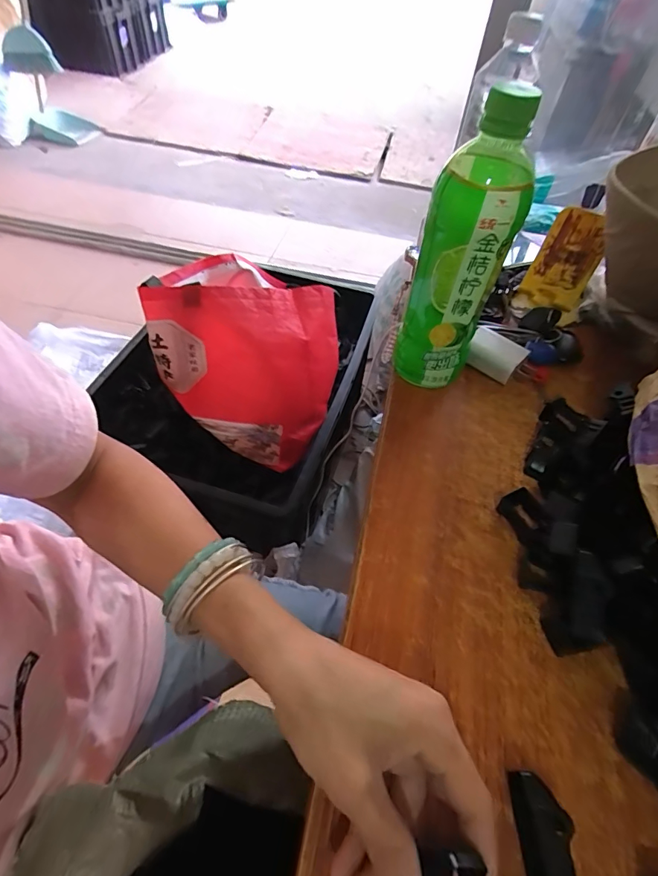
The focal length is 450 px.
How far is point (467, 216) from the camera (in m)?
0.30
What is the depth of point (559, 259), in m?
0.44
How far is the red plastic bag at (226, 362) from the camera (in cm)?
68.9
